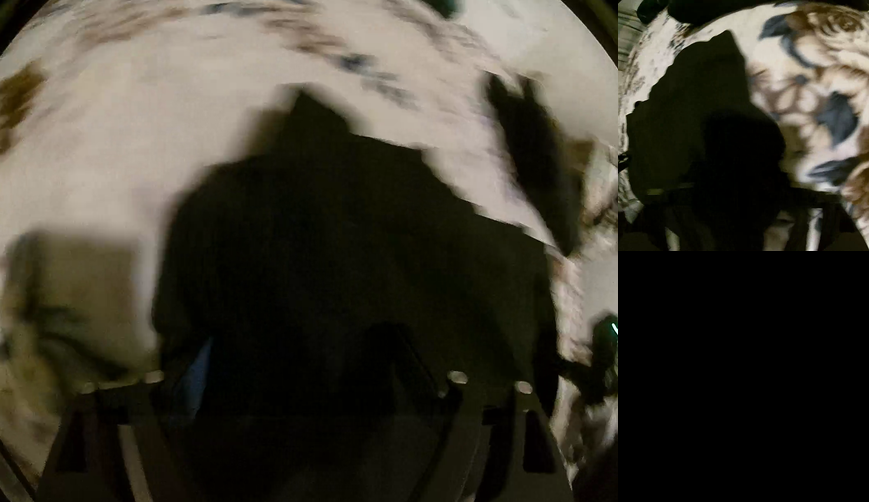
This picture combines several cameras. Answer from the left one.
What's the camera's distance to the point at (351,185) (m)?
0.145 m
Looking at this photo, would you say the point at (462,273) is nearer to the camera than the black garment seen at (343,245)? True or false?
false
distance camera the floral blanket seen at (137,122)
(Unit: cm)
10.8 cm
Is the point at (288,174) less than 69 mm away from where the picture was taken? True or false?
false
